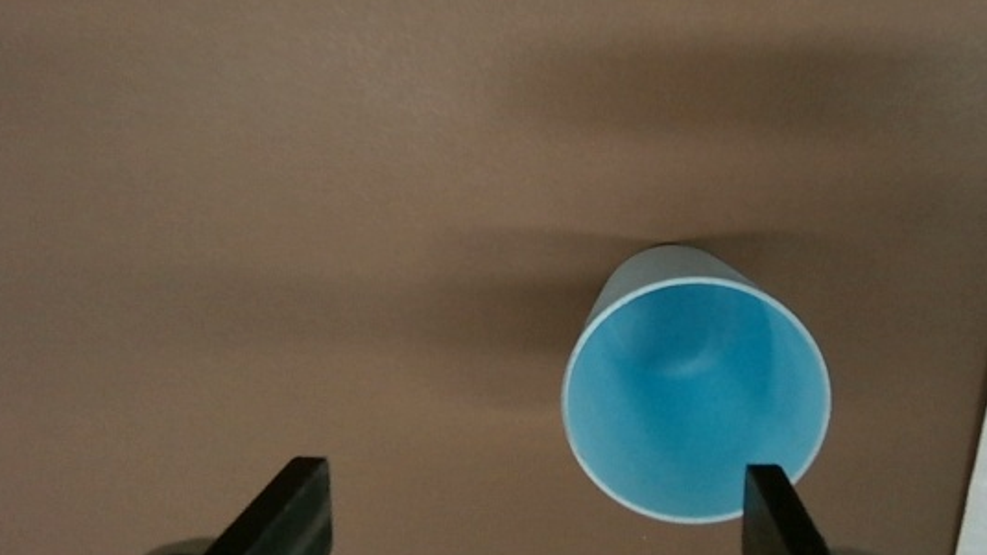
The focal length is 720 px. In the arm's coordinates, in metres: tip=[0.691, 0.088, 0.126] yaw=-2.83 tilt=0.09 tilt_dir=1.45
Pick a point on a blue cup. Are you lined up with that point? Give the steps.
Blue cup: pixel (694, 377)
Going straight down, the gripper lands at: (569, 329)
Offset right in the image ≈ 0.050 m
Offset up in the image ≈ -0.019 m
Image right, in the arm's axes = (cos(yaw), sin(yaw)) = (cos(-2.83), sin(-2.83)) = (-0.952, -0.307)
Image up, in the arm's axes = (-sin(yaw), cos(yaw)) = (0.307, -0.952)
Move = offset right × image right + offset up × image up = 0.050 × (-0.952, -0.307) + (-0.019) × (0.307, -0.952) = (-0.053, 0.003) m
Target = tip + move = (0.691, 0.088) + (-0.053, 0.003) = (0.638, 0.091) m
Distance to move = √((-0.053)² + 0.003²) = 0.053 m
Lined up (within 0.02 m)? 0.053 ≥ 0.02, so no
